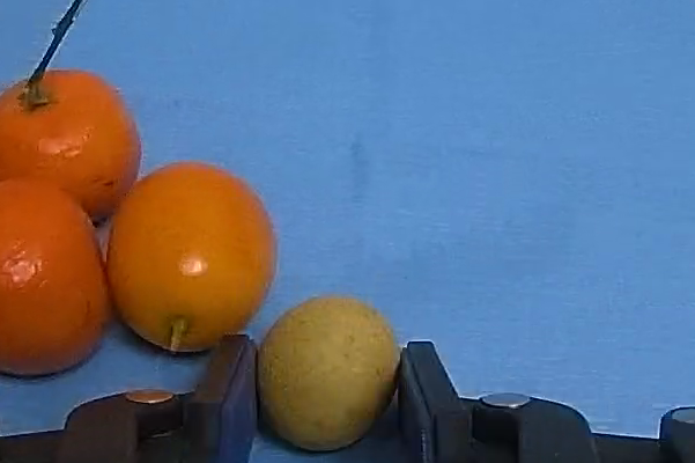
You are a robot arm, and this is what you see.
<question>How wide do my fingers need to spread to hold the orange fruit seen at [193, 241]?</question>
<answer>Somewhere near 3.2 cm.</answer>
